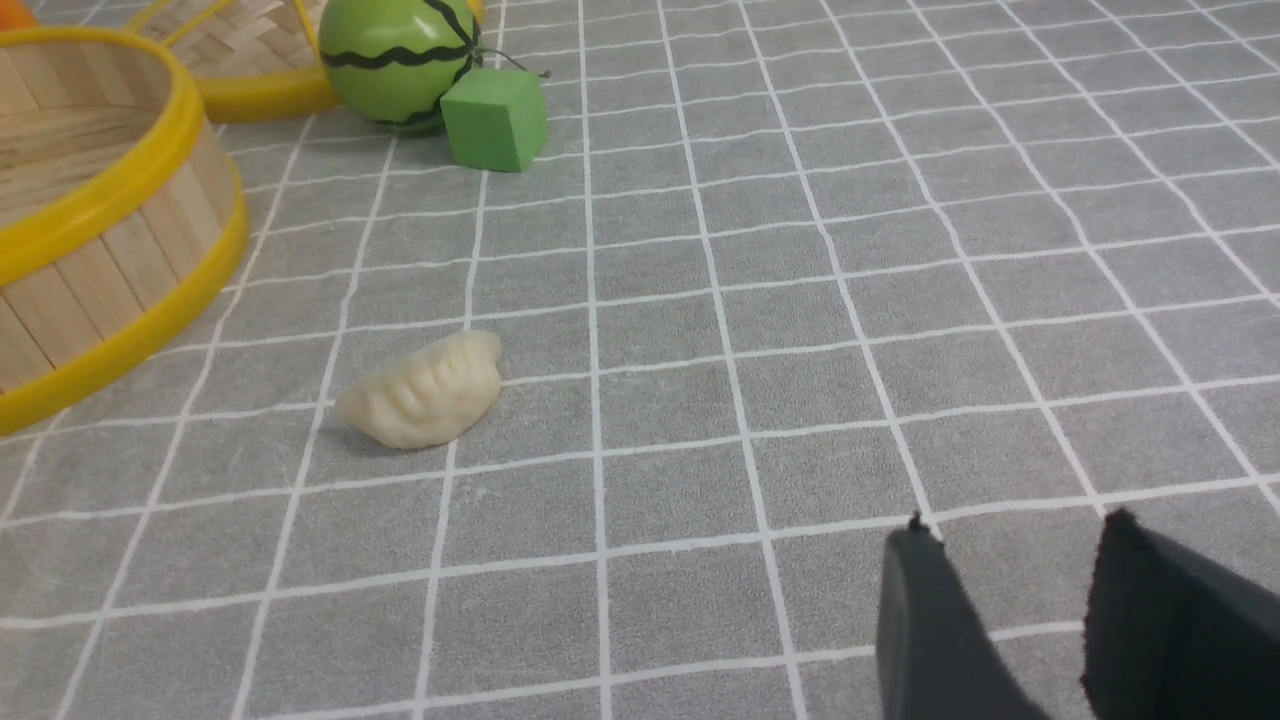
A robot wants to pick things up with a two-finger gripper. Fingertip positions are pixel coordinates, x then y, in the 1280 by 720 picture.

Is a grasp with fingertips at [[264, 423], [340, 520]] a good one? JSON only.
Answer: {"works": false, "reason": "misses"}

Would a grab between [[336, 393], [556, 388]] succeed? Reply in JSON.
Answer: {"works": false, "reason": "slips"}

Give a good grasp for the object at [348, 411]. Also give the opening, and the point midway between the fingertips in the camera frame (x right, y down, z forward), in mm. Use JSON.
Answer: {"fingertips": [[400, 353], [480, 439]], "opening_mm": 58, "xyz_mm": [-75, 6, 309]}

